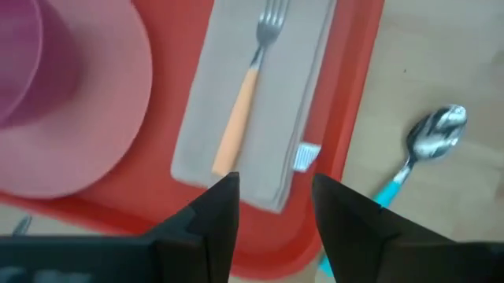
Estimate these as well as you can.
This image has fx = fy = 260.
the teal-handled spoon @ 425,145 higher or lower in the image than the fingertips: Higher
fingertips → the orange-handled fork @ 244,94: 0.161 metres
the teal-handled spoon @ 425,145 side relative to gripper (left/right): Right
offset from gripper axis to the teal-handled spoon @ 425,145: Right: 0.154 metres, down: 0.033 metres
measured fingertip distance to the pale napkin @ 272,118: 0.149 metres
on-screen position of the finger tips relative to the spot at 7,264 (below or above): Above
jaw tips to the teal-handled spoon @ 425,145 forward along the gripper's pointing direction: 0.128 metres
